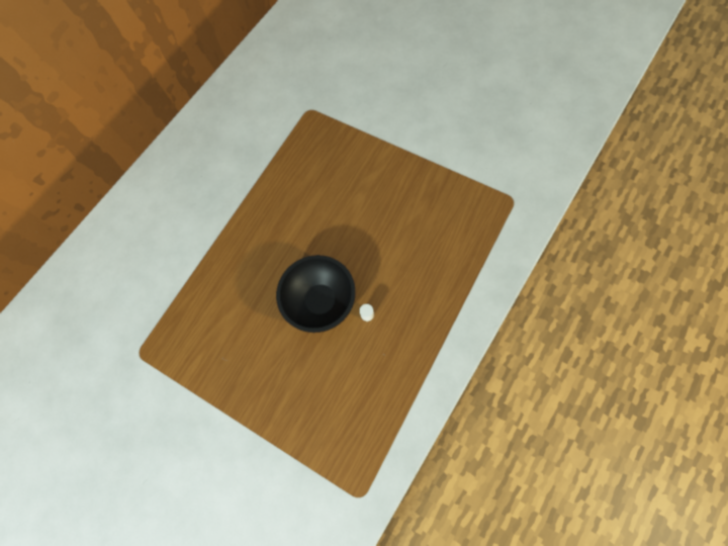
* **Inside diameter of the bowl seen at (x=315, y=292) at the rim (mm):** 86
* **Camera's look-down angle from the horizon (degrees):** 72
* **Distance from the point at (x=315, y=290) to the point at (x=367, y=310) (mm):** 76
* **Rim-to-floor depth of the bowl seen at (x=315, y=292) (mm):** 31
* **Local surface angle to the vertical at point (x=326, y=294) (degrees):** 90
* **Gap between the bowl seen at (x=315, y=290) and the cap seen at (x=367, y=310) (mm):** 9
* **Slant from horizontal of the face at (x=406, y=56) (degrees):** 0
